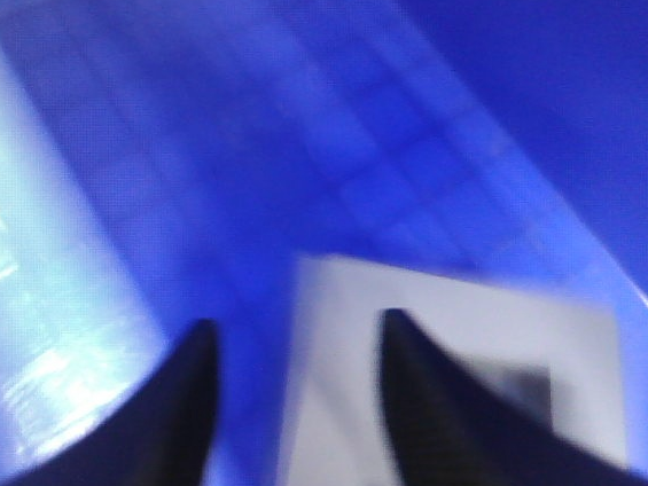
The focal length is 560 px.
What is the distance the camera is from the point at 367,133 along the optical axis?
0.889 feet

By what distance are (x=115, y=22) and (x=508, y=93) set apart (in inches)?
7.52

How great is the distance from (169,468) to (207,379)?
25 mm

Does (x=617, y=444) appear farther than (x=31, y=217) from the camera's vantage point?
No

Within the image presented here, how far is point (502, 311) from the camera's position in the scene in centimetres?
16.9

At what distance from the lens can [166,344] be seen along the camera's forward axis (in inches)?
8.97

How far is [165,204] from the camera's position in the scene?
246 millimetres

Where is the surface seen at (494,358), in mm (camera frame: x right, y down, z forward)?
(48, 32, 163)

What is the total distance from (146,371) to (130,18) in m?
0.171

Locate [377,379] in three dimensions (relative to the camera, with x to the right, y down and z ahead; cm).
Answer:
(1.1, 2.9, 12.3)

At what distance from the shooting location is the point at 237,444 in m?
0.220

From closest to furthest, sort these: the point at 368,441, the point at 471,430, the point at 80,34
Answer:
the point at 471,430 → the point at 368,441 → the point at 80,34

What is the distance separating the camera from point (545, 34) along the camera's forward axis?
225 mm

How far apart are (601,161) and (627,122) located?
0.076ft

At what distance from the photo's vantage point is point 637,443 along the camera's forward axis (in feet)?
0.802

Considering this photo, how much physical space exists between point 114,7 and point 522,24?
0.627 feet

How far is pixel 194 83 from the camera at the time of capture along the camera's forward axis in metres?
0.266

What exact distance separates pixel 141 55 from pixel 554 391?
0.226m

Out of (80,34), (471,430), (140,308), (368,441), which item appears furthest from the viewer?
(80,34)

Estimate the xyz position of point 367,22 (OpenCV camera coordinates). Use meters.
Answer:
(0.023, -0.115, 0.290)

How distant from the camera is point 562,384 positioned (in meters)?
0.164

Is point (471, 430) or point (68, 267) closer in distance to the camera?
point (471, 430)

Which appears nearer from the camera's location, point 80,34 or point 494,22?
point 494,22
